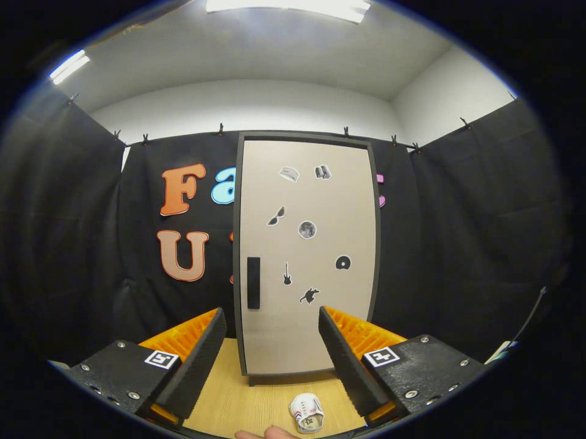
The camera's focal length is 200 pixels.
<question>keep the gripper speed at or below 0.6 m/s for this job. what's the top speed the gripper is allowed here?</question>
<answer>0.6 m/s</answer>
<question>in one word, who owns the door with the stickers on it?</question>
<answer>can't tell from a photo</answer>
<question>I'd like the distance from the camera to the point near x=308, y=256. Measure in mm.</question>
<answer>450mm</answer>
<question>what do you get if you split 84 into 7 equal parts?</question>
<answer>each part is 12.</answer>
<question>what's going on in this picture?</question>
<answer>a wide fisheye view from a gripper with orange and black fingers facing a pale door covered in small stickers, with black curtains and colourful letters behind it.</answer>
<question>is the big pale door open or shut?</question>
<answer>it looks shut</answer>
